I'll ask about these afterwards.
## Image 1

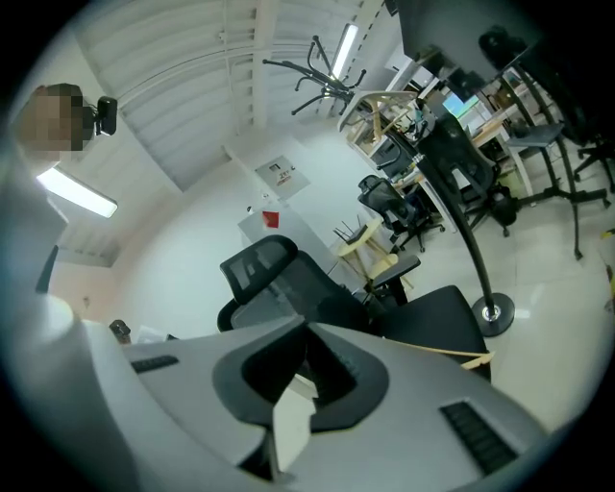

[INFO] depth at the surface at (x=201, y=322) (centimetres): 137
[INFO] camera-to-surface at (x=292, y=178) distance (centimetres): 182
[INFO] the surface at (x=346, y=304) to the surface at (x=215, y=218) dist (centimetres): 181
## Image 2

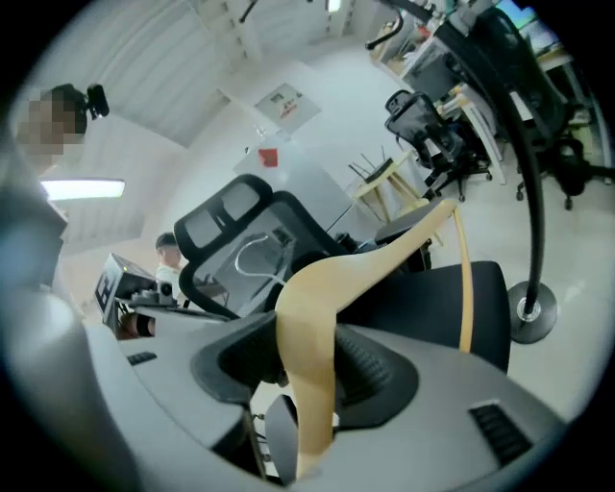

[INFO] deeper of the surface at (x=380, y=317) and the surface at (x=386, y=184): surface at (x=386, y=184)
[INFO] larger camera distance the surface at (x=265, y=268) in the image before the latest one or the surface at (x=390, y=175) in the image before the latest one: surface at (x=390, y=175) in the image before the latest one
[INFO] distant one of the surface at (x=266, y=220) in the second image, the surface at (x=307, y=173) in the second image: surface at (x=307, y=173) in the second image
